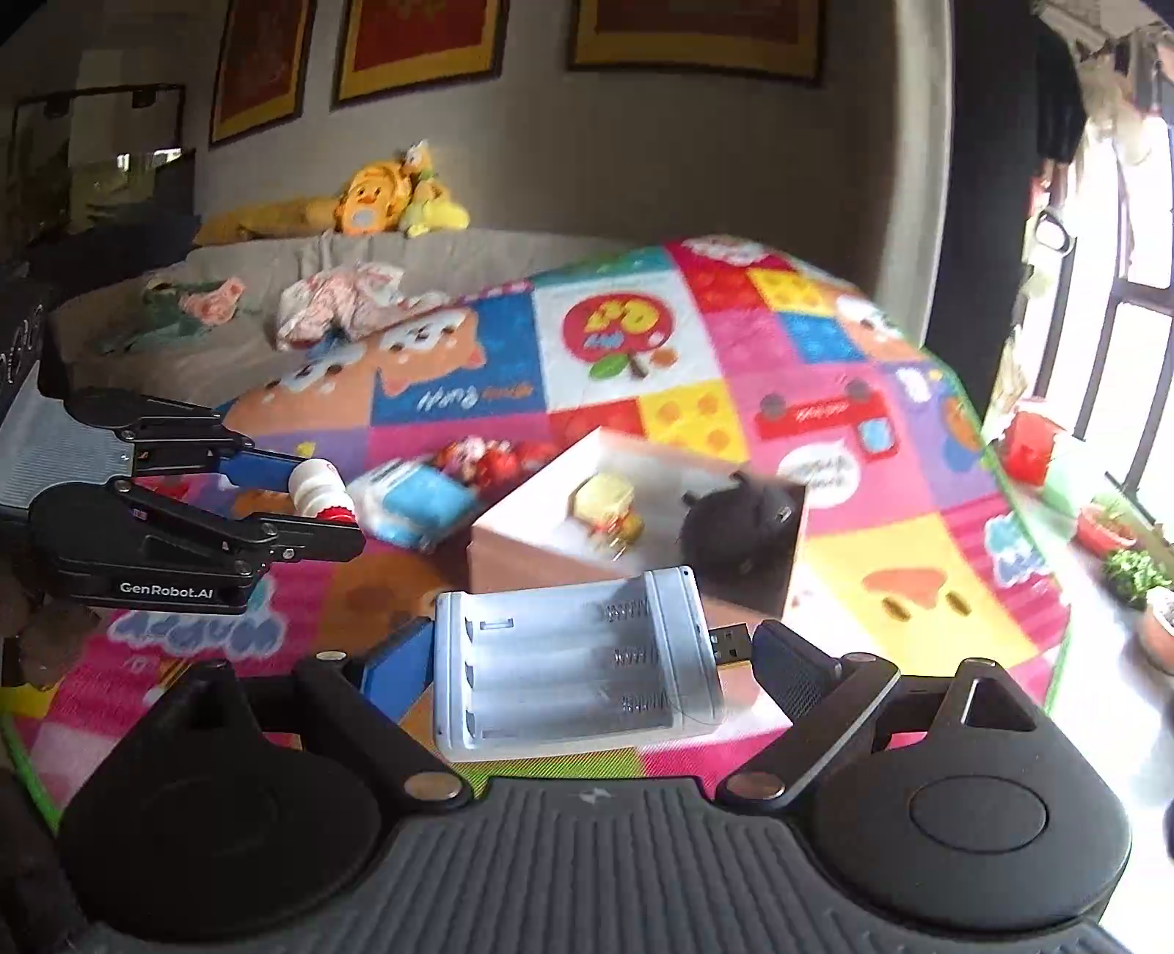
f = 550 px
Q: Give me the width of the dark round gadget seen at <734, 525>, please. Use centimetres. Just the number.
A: 8.6
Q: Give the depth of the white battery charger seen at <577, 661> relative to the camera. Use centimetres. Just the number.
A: 11.5
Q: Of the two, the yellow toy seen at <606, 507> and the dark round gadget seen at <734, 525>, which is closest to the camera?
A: dark round gadget
